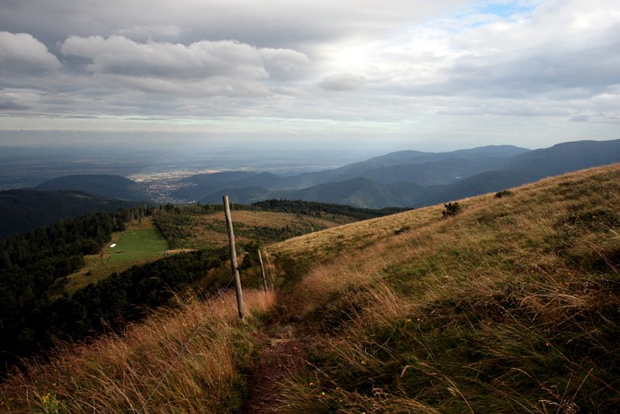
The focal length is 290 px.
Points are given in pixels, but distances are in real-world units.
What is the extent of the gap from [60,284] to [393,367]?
103 meters

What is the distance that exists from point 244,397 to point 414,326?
9.45 feet

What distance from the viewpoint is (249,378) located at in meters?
4.95

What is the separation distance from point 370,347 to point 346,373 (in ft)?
1.88

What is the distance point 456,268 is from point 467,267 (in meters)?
0.27

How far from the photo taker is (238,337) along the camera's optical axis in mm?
6156

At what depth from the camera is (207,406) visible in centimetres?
394

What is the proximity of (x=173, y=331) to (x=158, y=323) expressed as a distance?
130 cm

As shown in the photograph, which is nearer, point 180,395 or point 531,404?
point 531,404

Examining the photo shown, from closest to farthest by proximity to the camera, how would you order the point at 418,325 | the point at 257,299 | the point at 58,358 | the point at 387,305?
the point at 418,325
the point at 387,305
the point at 58,358
the point at 257,299

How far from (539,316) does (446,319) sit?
3.96 ft

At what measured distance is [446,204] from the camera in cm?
2419

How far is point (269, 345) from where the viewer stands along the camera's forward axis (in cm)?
638

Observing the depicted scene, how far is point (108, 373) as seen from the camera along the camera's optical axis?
495 cm

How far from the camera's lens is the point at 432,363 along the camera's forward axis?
3.69m

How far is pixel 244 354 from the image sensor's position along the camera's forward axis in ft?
18.1

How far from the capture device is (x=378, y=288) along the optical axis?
6973 mm

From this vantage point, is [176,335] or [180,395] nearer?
[180,395]

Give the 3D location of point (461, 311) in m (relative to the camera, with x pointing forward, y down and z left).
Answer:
(4.65, 1.70, -2.47)

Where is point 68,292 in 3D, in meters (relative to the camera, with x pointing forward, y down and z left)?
(73.81, 22.17, 62.51)

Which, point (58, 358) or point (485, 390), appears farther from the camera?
point (58, 358)

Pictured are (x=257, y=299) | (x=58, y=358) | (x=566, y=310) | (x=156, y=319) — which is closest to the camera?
(x=566, y=310)

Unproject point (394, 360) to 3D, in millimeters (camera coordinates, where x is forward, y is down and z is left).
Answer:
(3945, 2118, -1164)
